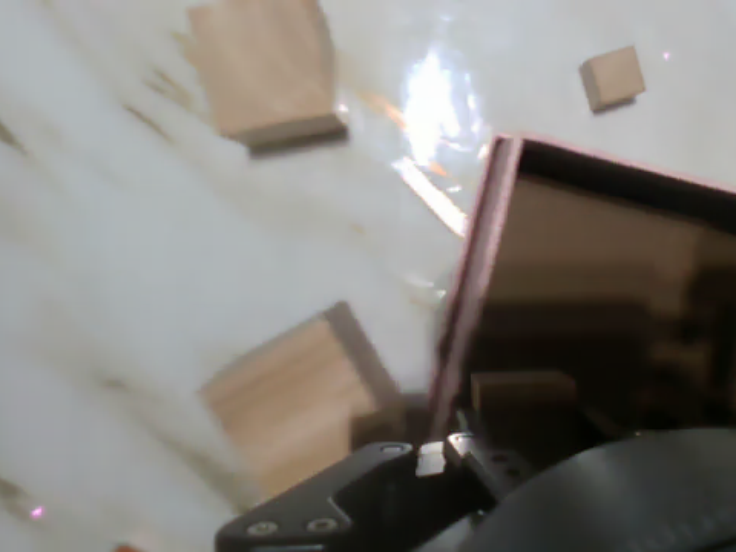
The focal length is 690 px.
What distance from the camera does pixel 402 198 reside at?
323 millimetres

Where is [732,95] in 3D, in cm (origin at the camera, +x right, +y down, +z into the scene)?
(16.3, -8.1, 30.2)

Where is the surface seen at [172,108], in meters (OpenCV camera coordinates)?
(-0.090, -0.077, 0.328)

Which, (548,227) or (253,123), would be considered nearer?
(253,123)

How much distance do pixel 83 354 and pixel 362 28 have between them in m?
0.204

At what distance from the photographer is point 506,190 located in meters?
0.241

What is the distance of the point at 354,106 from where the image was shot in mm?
320

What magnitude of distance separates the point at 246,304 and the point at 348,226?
0.062m

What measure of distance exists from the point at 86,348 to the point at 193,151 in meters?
0.109

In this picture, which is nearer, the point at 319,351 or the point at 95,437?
the point at 319,351

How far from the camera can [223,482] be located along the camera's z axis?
34.9 cm

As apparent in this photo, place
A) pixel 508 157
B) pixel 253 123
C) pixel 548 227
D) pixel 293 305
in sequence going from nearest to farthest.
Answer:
1. pixel 508 157
2. pixel 253 123
3. pixel 548 227
4. pixel 293 305

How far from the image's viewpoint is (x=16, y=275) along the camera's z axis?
0.345m

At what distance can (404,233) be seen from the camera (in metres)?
0.325

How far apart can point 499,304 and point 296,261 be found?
9.8 centimetres

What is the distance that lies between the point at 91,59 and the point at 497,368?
23.5 cm

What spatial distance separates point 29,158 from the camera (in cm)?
33.8

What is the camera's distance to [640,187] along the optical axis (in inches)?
10.73

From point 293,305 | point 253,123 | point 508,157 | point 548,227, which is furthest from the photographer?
point 293,305

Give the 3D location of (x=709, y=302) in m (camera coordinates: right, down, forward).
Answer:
(0.157, 0.012, 0.309)

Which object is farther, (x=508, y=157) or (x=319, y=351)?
(x=319, y=351)

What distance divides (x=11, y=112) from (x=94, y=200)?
0.178 feet

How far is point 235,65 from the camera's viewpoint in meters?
0.273
